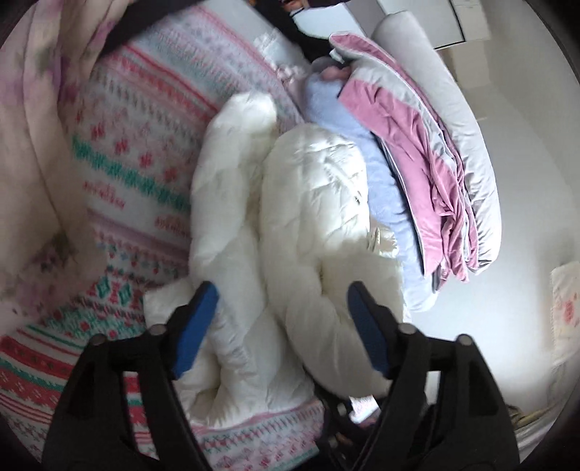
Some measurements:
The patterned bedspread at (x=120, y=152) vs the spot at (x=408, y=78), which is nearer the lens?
patterned bedspread at (x=120, y=152)
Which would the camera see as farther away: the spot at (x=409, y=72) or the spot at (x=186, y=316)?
spot at (x=409, y=72)
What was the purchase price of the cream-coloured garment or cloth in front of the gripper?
The price of the cream-coloured item cannot be determined from the photo.
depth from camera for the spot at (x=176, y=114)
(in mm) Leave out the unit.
200
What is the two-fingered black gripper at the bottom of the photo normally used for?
A gripper of this kind is normally used for grasping and moving objects.
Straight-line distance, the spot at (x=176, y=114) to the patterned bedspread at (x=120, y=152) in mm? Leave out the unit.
83
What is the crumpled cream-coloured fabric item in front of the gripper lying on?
The cream-coloured fabric item is lying on a patterned, striped cloth.
